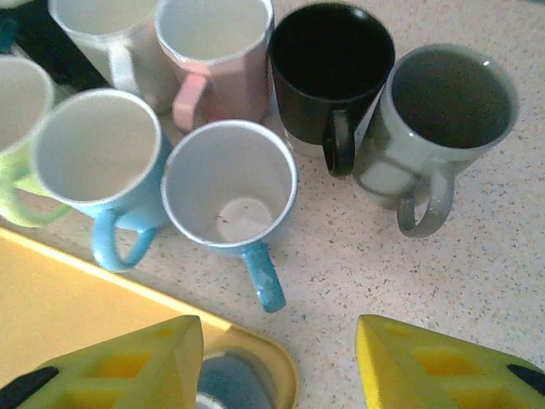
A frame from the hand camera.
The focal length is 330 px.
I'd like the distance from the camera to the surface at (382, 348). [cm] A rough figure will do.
7 cm
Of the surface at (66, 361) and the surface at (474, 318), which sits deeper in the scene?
the surface at (474, 318)
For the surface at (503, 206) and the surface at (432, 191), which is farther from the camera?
the surface at (503, 206)
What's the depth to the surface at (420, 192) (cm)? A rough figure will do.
24 cm
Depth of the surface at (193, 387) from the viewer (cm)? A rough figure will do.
9 cm
